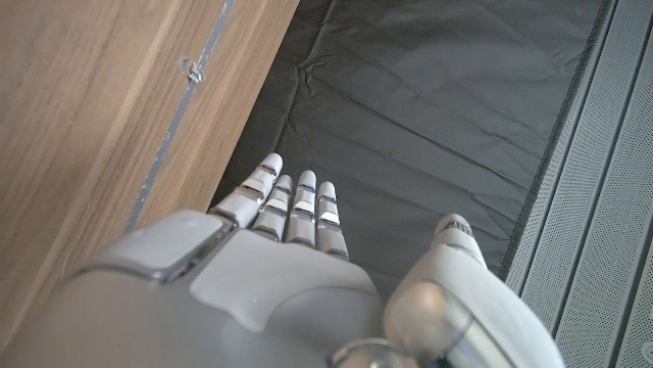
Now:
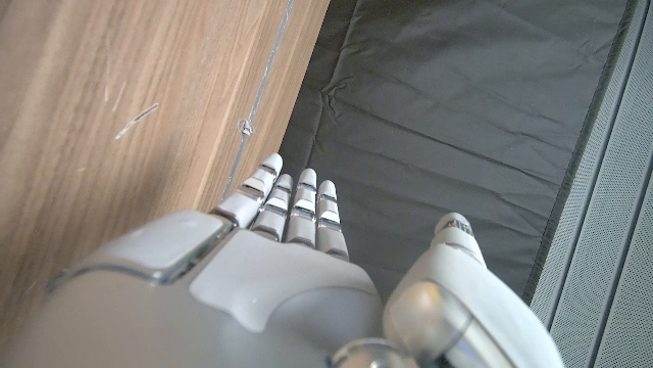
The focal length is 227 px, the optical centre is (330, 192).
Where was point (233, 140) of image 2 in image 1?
[172, 82]
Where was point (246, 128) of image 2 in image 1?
[194, 72]
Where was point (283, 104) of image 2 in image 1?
[250, 68]
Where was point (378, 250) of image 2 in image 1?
[348, 245]
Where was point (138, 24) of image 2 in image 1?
out of view
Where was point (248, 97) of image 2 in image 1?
[196, 31]
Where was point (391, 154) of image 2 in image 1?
[368, 143]
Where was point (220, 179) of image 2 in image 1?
[152, 130]
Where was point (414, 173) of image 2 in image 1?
[391, 165]
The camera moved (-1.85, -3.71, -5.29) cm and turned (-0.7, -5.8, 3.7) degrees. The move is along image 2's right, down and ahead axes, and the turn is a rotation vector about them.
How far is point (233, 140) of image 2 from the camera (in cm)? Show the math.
Match in image 1: (172, 82)
Lens distortion: small, but non-square pixels can throw off triangulation
Estimated depth ≈ 31.9 cm
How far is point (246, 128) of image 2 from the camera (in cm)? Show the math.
Match in image 1: (194, 72)
Lens distortion: small, but non-square pixels can throw off triangulation
Estimated depth ≈ 34.4 cm
